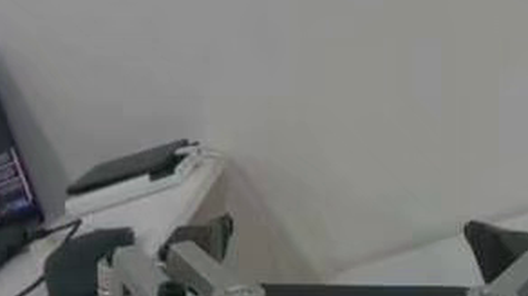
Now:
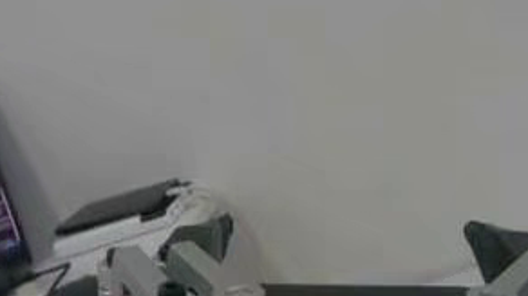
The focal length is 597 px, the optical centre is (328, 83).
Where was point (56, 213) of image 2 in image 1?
[68, 173]
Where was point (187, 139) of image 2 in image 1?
[195, 100]
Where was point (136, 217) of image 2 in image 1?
[145, 176]
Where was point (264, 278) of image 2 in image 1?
[273, 237]
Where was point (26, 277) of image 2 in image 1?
[38, 234]
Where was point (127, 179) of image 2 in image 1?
[136, 139]
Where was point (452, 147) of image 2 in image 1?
[460, 106]
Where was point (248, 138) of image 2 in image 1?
[256, 97]
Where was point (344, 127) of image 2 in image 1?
[351, 86]
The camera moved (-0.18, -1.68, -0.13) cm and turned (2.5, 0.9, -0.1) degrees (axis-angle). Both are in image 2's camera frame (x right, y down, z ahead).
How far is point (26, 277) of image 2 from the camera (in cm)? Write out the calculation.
Match in image 1: (38, 234)
Lens distortion: small
With the camera's turn undone = (38, 234) rotated by (-2.5, -0.9, 0.1) degrees = (22, 263)
Parallax in y = 263 - 277 = -14 px
Pixels from centre = 263 - 83 = 180 px
Depth = (focal length * move down - pixels from centre * move ahead) / parallax = (597 * (-1.68) - 180 * (-0.13)) / (-14) = (-1002.96 - (-23.4)) / (-14) = -979.56 / (-14) = 70.0 cm
